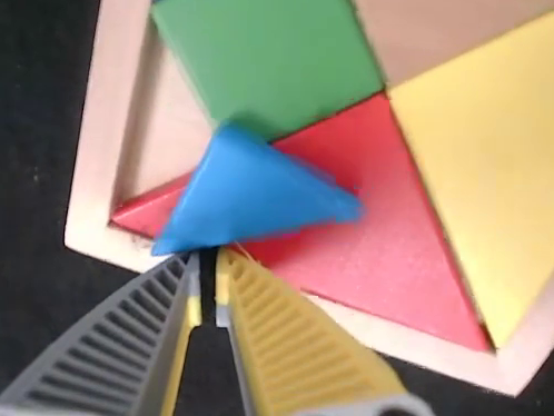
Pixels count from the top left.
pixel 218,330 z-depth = 13.6 centimetres
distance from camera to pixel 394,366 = 14.3 centimetres
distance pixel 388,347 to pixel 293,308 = 4.3 centimetres
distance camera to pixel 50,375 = 8.3 centimetres
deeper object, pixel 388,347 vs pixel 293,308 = pixel 388,347
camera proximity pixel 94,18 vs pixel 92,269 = pixel 94,18
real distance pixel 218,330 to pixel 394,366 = 4.9 centimetres
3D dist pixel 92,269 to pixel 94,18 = 6.4 centimetres
